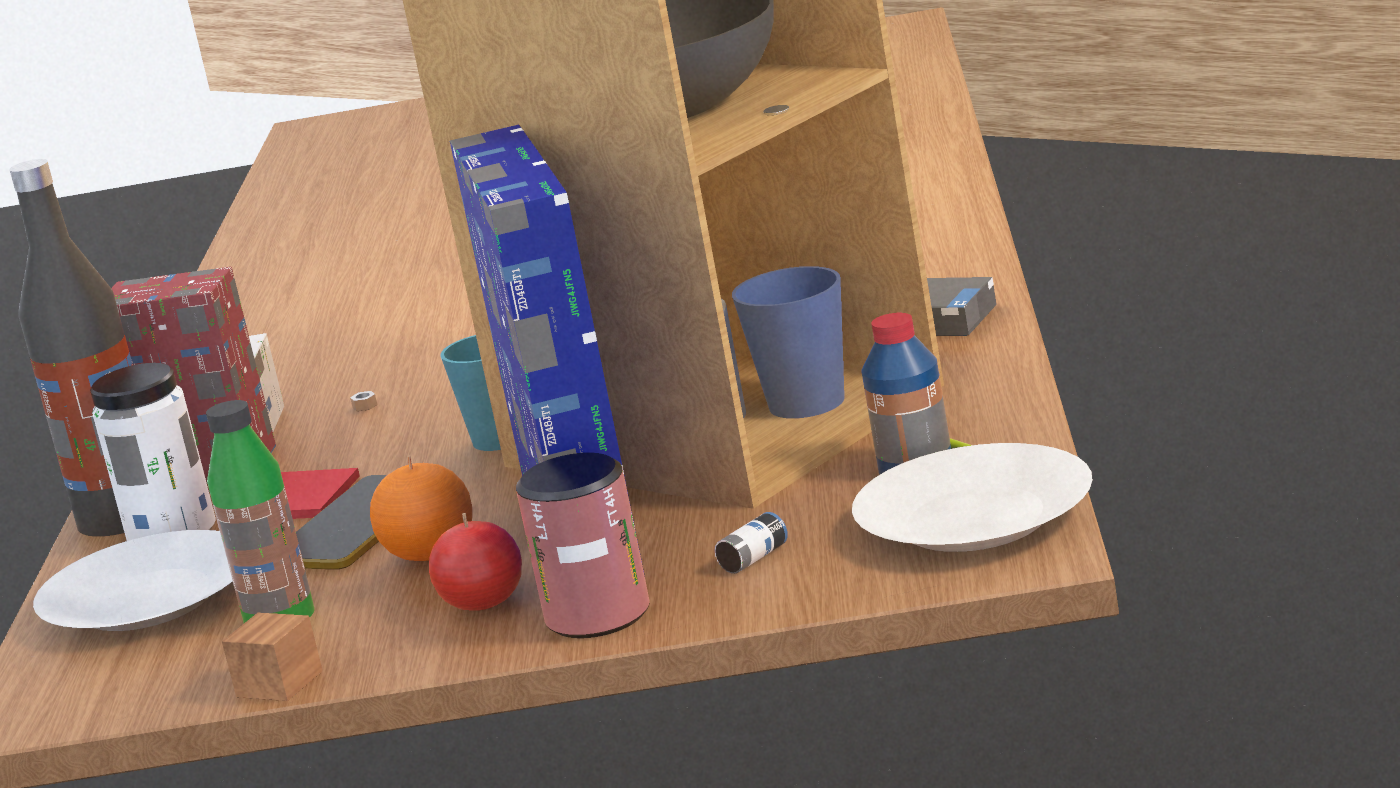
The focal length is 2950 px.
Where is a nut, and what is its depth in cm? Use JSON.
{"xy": [363, 401], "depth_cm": 252.7}
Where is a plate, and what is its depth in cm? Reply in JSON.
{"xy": [136, 582], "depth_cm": 225.0}
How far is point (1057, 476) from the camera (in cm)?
210.2
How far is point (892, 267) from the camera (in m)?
2.321
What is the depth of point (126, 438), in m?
2.270
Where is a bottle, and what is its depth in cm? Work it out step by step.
Position in the image: (254, 517)
Edge pixels: (225, 402), (278, 613)
Span in the image = √((278 - 225)² + (613 - 402)²) = 218 px
Physical span ≈ 15.8 cm
Distance from the camera = focal length · physical span / span in the image = 2950 · 15.8 / 218 = 213.8 cm
